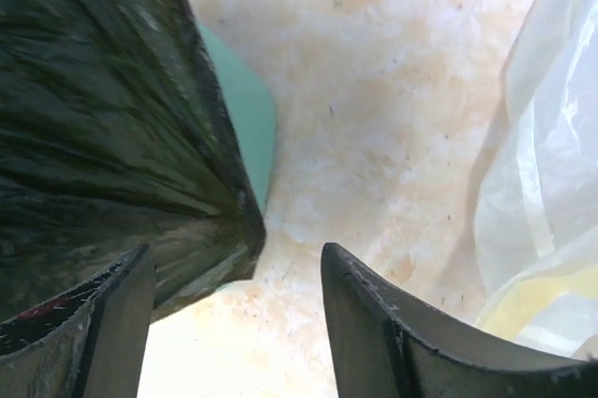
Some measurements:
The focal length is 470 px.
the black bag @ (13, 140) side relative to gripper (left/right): Left.
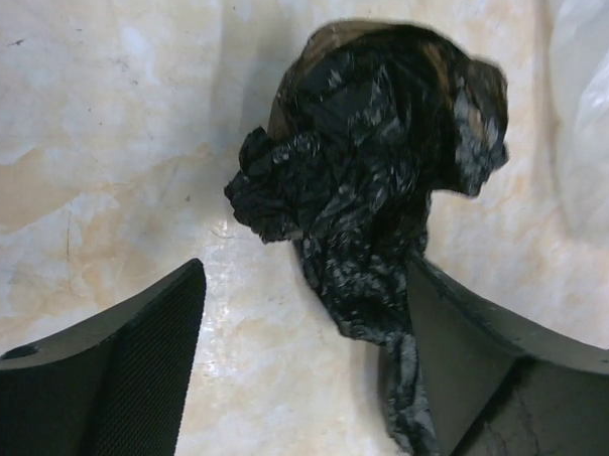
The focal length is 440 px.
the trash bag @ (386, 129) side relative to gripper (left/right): Right.
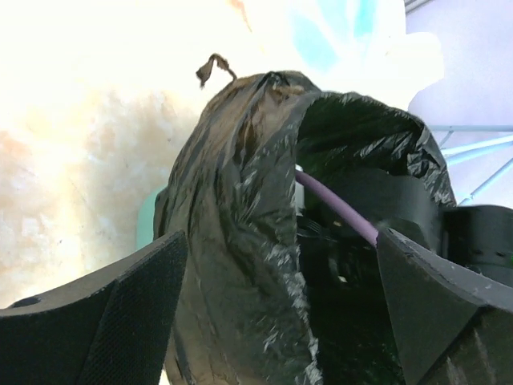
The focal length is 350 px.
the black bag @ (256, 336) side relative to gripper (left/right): Left.
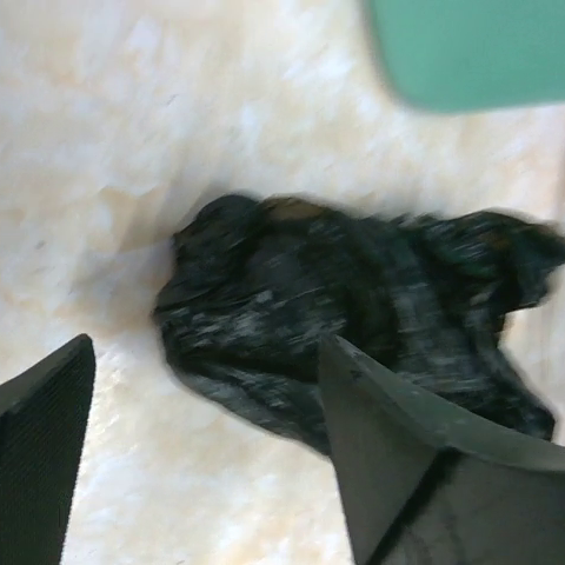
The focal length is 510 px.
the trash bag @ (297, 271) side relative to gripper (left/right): Right.
